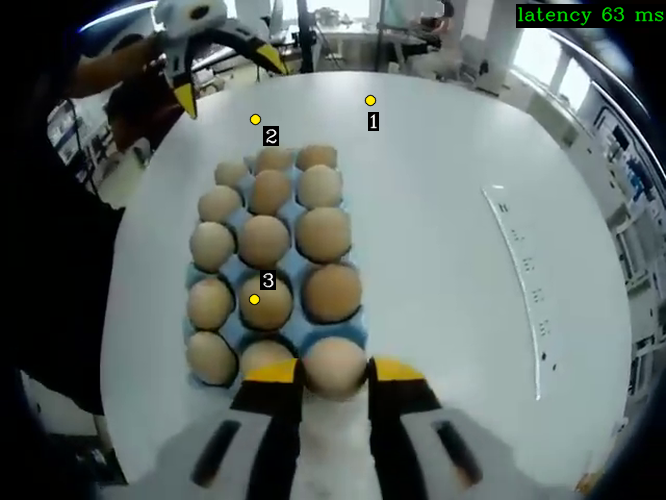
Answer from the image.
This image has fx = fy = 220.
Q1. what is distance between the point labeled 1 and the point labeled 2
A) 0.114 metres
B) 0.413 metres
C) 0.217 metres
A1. C

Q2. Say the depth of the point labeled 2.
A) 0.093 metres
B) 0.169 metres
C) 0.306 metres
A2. C

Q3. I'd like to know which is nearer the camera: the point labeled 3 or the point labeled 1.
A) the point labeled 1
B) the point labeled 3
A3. B

